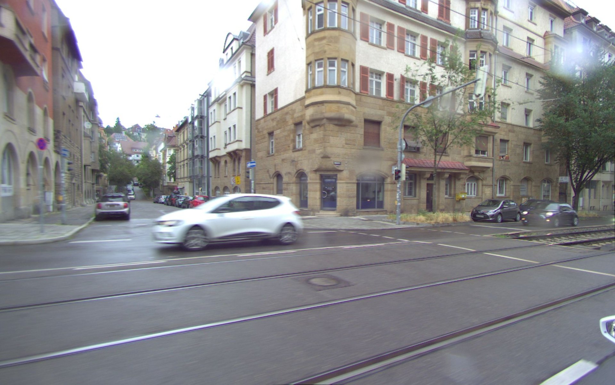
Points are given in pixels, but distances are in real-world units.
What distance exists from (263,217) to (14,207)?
15.4 meters

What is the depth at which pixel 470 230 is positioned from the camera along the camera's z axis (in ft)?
43.7

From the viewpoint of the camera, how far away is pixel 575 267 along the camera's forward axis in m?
6.62

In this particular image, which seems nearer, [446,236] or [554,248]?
[554,248]

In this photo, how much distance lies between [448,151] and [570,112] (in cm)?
1228

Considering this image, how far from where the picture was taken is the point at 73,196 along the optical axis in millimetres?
33886

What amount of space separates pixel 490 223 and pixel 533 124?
67.1 ft

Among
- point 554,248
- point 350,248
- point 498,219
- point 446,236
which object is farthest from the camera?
point 498,219

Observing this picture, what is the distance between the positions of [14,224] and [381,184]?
18828 mm

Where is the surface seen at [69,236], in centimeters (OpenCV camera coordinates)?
(-707, 118, 930)

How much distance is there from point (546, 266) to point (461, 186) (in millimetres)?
20640

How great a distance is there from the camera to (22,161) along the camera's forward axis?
17.0m

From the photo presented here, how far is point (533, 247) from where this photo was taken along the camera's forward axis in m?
8.99

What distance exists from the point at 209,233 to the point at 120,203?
12807mm

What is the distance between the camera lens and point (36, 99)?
19.8 metres

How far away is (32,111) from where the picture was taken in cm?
1895

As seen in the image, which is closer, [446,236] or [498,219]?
[446,236]

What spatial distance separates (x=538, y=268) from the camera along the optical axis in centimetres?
644

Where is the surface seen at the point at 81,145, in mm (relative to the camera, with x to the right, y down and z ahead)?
(-30501, -6284, 42158)

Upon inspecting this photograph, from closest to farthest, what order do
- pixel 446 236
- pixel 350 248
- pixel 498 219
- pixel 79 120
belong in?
pixel 350 248, pixel 446 236, pixel 498 219, pixel 79 120

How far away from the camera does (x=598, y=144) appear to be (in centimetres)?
2417

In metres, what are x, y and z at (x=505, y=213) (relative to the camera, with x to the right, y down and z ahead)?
(13.06, 1.17, 21.00)
